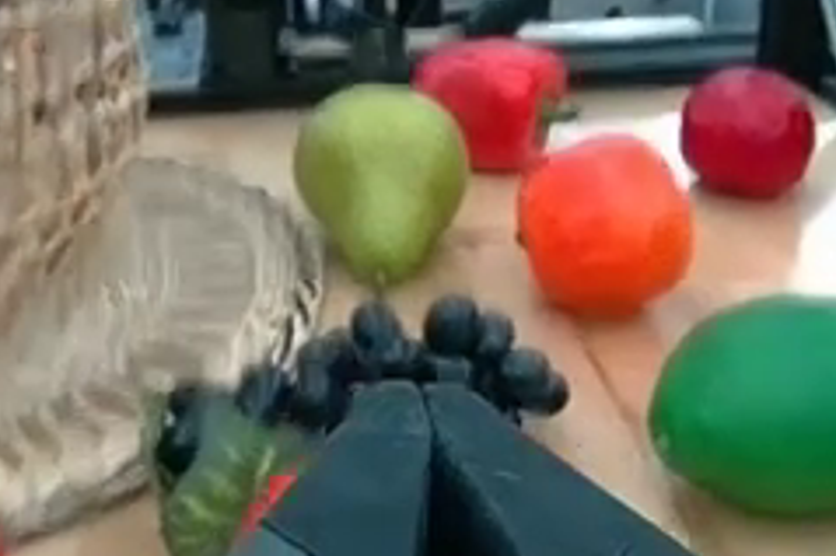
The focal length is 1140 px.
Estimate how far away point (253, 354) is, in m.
0.44
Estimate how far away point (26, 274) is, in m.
0.40
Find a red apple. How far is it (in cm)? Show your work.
Pixel: (743, 120)
Edge pixels: (680, 132), (813, 132)
Size in the image = 813 - 680 = 133 px
Physical size ≈ 6.3 cm
Distance = focal length * physical size / size in the image = 1140 * 6.3 / 133 = 54.0 cm
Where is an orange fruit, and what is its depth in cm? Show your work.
Pixel: (603, 208)
Edge pixels: (574, 144), (640, 309)
Size in the image = sqrt((640 - 574)^2 + (309 - 144)^2) = 178 px
Physical size ≈ 7.1 cm
Distance = focal length * physical size / size in the image = 1140 * 7.1 / 178 = 45.5 cm
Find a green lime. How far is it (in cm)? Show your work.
Pixel: (799, 389)
Edge pixels: (775, 511), (818, 299)
Size in the image = sqrt((818 - 775)^2 + (511 - 299)^2) = 216 px
Physical size ≈ 6.4 cm
Distance = focal length * physical size / size in the image = 1140 * 6.4 / 216 = 33.8 cm
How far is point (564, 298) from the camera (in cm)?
45.8
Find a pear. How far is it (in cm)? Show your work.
Pixel: (379, 166)
Edge pixels: (337, 92), (433, 251)
Size in the image = sqrt((433 - 337)^2 + (251 - 92)^2) = 186 px
Physical size ≈ 8.5 cm
Distance = focal length * physical size / size in the image = 1140 * 8.5 / 186 = 52.1 cm
